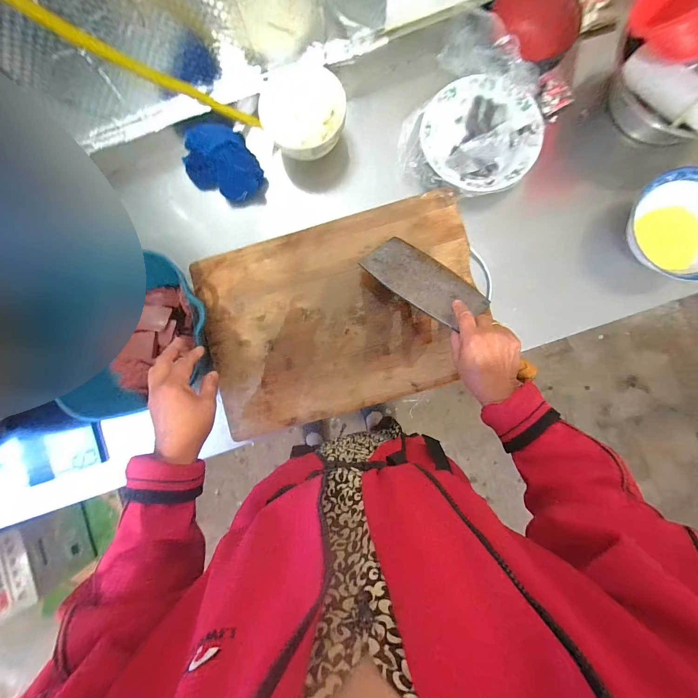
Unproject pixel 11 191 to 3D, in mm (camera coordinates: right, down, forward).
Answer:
(-529, -248, 478)

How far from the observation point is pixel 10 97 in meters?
0.436

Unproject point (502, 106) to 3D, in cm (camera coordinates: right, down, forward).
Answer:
(25.9, -40.8, 51.2)

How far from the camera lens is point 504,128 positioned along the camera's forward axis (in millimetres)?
499

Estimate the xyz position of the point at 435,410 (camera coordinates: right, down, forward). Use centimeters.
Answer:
(36.4, 26.0, 128.3)

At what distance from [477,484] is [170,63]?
151.0 cm

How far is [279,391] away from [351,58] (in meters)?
0.605

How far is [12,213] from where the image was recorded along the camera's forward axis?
0.503 meters

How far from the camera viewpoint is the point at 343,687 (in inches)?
6.04

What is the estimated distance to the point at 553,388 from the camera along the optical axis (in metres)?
1.190

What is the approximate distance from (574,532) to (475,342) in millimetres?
211

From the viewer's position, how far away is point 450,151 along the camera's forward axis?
0.541 meters

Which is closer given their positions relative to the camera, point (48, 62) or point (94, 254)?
point (48, 62)

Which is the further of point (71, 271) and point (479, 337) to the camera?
point (71, 271)

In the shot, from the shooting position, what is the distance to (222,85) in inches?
21.09

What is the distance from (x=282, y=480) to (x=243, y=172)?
0.533 metres

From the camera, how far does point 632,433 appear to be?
125.0 cm

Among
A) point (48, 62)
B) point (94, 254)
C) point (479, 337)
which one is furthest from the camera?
point (94, 254)

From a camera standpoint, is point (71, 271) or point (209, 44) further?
point (71, 271)

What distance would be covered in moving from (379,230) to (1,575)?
1.450 meters

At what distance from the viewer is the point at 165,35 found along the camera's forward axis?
44.7 centimetres

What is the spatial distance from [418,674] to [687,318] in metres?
1.671

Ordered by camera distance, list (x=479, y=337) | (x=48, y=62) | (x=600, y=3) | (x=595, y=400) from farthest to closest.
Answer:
(x=595, y=400) → (x=600, y=3) → (x=48, y=62) → (x=479, y=337)
